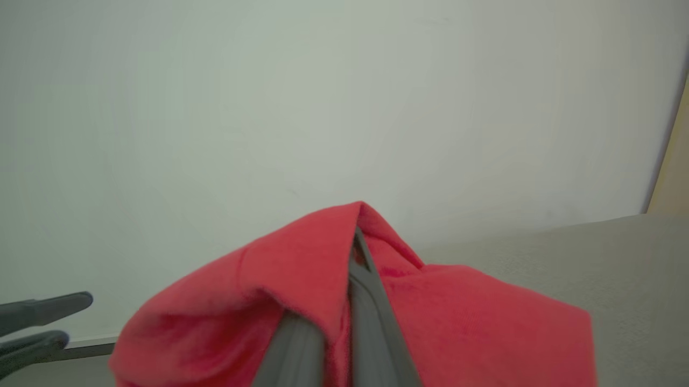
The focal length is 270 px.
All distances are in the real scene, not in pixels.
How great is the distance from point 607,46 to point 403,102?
65.8 cm

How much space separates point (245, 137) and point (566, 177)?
0.988 m

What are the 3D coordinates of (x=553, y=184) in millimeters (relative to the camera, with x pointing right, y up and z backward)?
(688, 99, -827)

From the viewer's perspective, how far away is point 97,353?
72.4 centimetres

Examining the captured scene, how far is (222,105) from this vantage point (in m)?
0.597

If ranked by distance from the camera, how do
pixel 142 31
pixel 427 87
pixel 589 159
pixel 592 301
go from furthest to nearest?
pixel 589 159, pixel 427 87, pixel 142 31, pixel 592 301

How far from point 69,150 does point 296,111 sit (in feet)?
1.702

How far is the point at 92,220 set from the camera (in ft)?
2.033

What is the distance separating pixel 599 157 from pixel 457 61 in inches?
24.55

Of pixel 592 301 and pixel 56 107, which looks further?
pixel 56 107

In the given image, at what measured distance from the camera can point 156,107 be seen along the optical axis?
574mm

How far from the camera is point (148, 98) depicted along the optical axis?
565 millimetres

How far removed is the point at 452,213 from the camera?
2.612ft

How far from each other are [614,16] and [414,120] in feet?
2.219

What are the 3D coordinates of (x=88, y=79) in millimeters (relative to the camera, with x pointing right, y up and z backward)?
(-539, 289, -531)

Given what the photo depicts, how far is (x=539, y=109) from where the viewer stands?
2.406 feet

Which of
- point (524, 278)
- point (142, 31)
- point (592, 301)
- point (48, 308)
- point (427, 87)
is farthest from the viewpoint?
point (427, 87)

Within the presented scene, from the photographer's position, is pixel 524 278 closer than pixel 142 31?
Yes

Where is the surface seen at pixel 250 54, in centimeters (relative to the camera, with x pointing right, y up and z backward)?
(-20.1, 35.8, -57.4)

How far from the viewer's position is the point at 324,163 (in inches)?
26.79

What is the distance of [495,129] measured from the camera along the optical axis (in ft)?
2.400

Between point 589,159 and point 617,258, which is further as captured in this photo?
point 589,159

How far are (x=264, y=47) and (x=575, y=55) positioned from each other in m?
0.849
